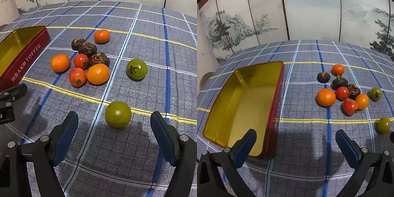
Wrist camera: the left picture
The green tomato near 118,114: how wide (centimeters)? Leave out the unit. 3.6
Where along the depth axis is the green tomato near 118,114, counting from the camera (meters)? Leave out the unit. 0.154
